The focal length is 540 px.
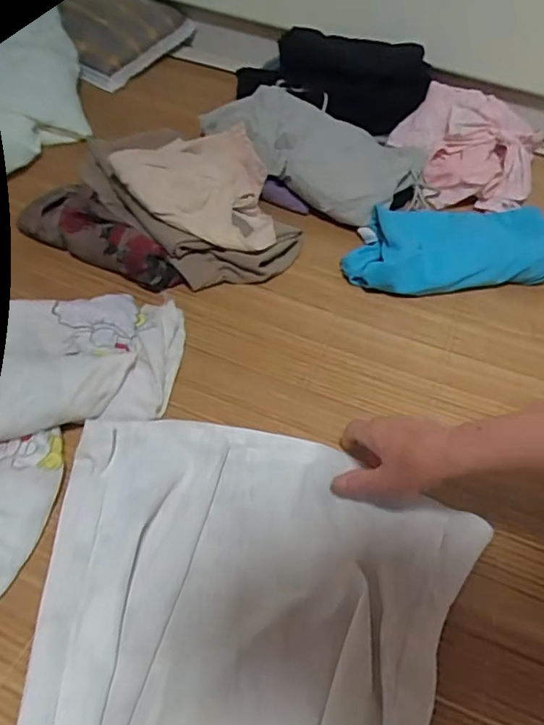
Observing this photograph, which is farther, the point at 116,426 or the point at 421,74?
the point at 421,74

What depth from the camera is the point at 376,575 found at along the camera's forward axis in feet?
1.532

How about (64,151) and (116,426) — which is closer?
(116,426)

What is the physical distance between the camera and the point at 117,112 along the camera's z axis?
106.9cm

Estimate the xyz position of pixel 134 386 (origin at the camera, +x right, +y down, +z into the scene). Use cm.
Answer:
(-14.7, 2.6, 57.2)

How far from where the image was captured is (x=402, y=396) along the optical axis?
633 millimetres

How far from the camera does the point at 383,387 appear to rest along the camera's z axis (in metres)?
0.642

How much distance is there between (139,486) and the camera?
510 millimetres

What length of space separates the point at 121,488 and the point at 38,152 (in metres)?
0.627

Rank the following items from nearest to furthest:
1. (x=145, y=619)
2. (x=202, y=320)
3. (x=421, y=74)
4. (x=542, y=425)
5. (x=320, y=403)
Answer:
(x=542, y=425) → (x=145, y=619) → (x=320, y=403) → (x=202, y=320) → (x=421, y=74)

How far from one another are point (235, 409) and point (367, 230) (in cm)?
39.3

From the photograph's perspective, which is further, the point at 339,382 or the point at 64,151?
the point at 64,151

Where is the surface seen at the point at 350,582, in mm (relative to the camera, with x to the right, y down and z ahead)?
(67, 189, 458)

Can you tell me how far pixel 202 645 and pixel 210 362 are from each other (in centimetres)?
31.8

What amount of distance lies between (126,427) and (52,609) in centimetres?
17.4

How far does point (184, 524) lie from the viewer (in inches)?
19.31

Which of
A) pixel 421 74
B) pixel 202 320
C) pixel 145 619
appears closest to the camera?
pixel 145 619

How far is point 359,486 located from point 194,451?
6.48 inches

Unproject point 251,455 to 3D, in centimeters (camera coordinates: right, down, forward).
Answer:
(-2.2, 9.8, 56.5)

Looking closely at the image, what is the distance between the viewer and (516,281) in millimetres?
763

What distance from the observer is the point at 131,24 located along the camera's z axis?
1.099 m

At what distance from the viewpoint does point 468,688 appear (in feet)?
1.407

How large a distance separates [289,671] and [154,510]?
0.589ft
